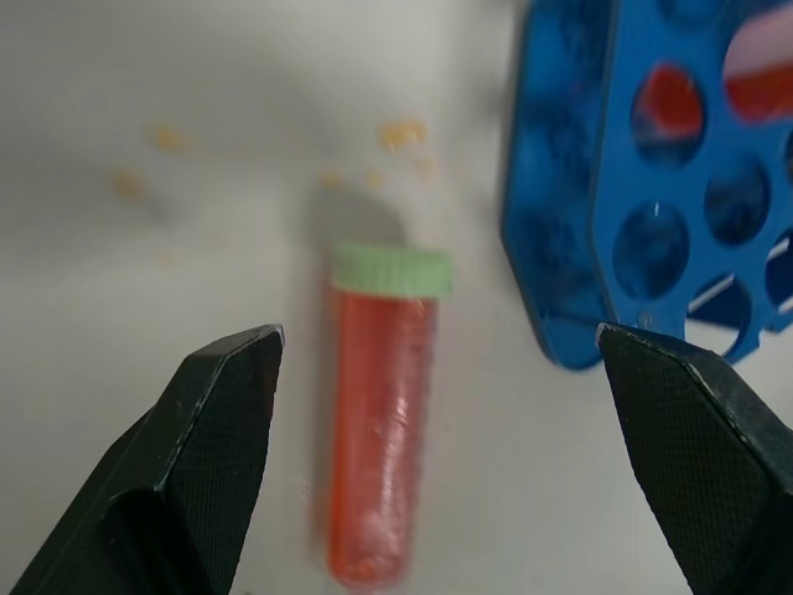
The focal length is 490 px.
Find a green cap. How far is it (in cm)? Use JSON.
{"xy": [387, 272], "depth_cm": 13.1}
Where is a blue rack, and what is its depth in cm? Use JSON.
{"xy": [664, 260], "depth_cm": 15.2}
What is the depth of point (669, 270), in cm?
15.0
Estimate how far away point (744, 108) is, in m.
0.143
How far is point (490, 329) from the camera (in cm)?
17.5
